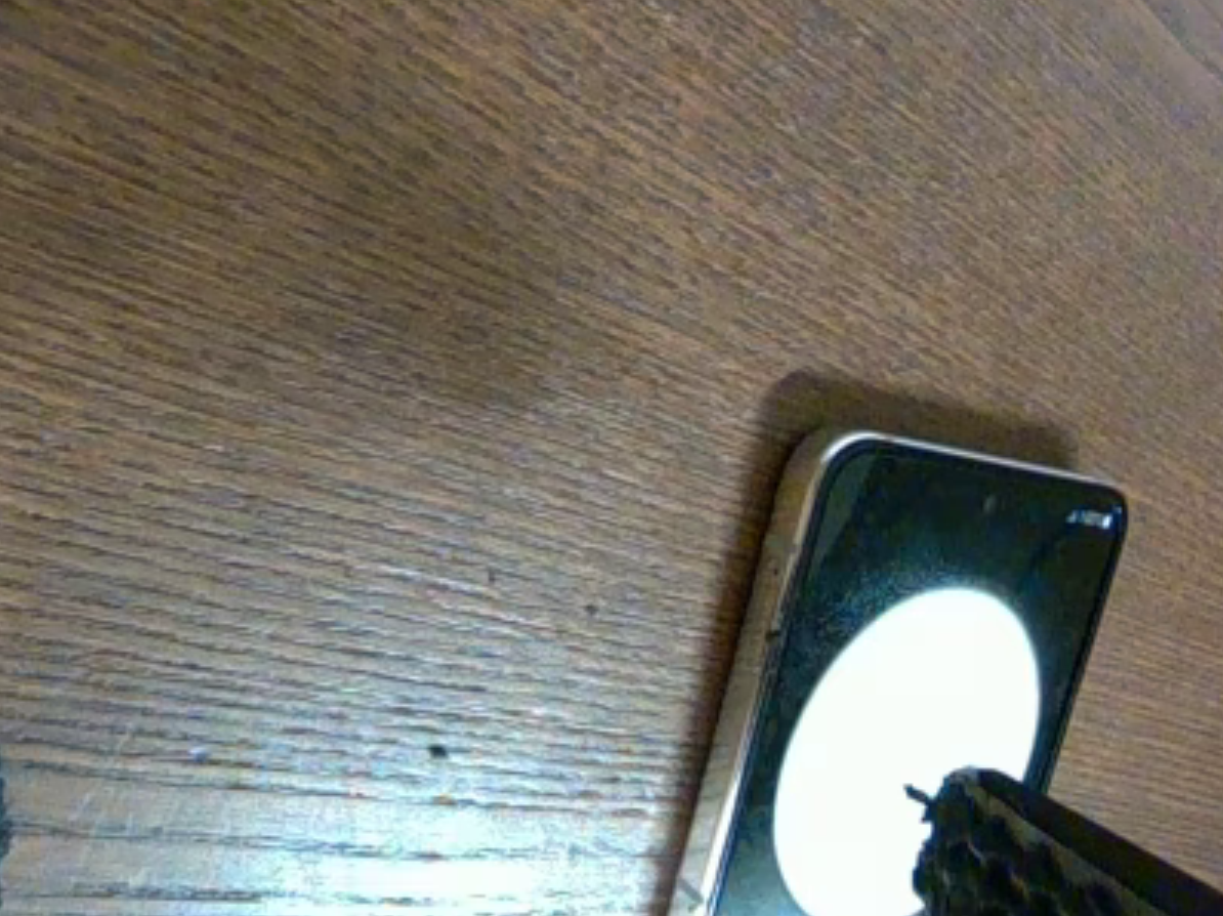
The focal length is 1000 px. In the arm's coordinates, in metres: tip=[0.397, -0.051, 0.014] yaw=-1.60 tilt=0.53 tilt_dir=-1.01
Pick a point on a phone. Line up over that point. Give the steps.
Phone: at (935, 567)
Spot straight below the gripper: (375, 706)
Error right in the image ≈ 0.085 m
Error up in the image ≈ 0.009 m
Image right, in the arm's axes = (cos(yaw), sin(yaw)) = (cos(-1.60), sin(-1.60)) = (-0.029, -1.000)
Image up, in the arm's axes = (-sin(yaw), cos(yaw)) = (1.000, -0.029)
Move = error right × image right + error up × image up = 0.085 × (-0.029, -1.000) + 0.009 × (1.000, -0.029) = (0.007, -0.085) m
New position = tip + move = (0.397, -0.051) + (0.007, -0.085) = (0.404, -0.136) m
Distance to move = √(0.007² + (-0.085)²) = 0.085 m
Already lined up (within 0.02 m)? 0.085 ≥ 0.02, so no
